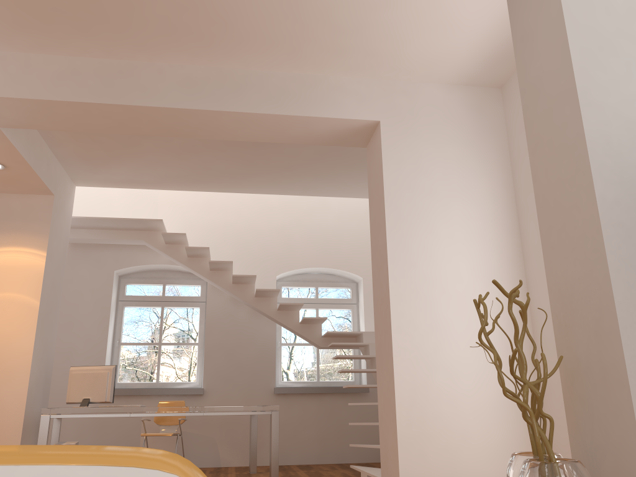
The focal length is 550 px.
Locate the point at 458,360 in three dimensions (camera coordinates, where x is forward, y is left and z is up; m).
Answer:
(4.08, -1.04, -0.90)

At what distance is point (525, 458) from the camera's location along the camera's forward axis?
5.78ft

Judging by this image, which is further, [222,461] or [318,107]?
[222,461]

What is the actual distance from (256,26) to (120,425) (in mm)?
5537

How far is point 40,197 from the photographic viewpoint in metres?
6.03

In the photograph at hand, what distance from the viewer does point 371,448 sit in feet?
24.9

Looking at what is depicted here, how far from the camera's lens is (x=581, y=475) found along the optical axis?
149 cm

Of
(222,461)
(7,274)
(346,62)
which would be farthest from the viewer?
(222,461)

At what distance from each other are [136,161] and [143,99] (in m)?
1.99

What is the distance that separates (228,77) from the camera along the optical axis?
4.51m

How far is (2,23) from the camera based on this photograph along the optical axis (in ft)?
13.0

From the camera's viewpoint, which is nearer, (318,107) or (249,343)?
(318,107)

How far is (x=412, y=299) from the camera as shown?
13.7 ft

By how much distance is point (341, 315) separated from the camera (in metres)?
10.2

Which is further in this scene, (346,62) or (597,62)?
(346,62)

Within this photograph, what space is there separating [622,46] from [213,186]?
5467 mm

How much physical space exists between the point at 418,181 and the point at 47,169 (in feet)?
12.8

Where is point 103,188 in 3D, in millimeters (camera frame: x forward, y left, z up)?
(8132, 3168, 738)

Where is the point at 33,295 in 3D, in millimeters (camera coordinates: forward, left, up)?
(5711, 2946, -589)

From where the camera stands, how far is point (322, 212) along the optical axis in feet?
28.0

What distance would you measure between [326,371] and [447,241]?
6.08 meters

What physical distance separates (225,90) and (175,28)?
24.3 inches

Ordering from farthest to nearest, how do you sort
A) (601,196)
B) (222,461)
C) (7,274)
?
1. (222,461)
2. (7,274)
3. (601,196)
